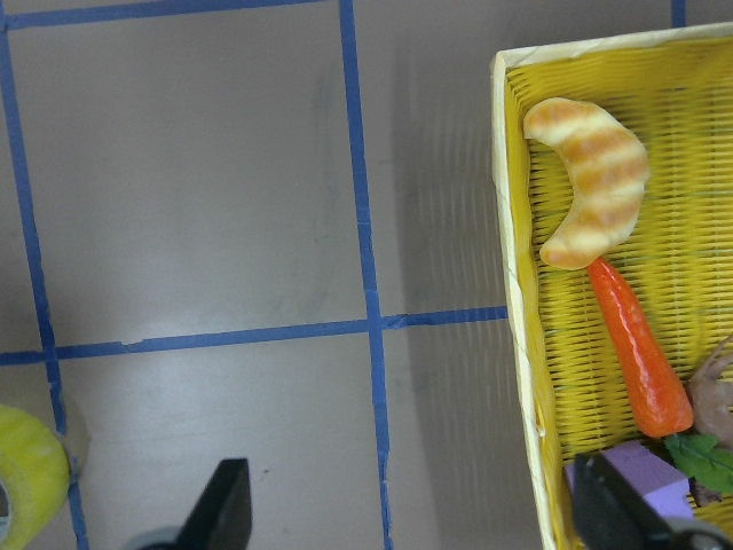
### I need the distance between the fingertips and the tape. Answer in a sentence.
The Euclidean distance from the gripper fingertips to the tape is 337 millimetres.

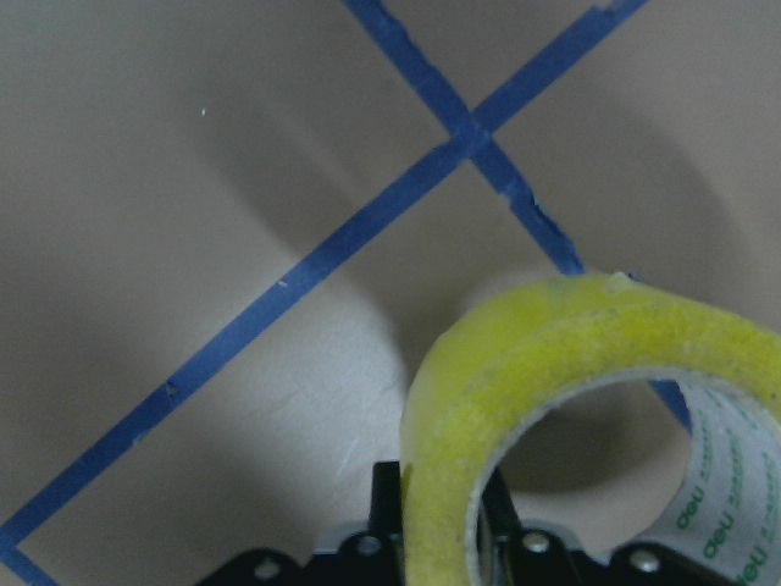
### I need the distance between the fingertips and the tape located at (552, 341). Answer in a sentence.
The Euclidean distance from the gripper fingertips to the tape located at (552, 341) is 67 millimetres.

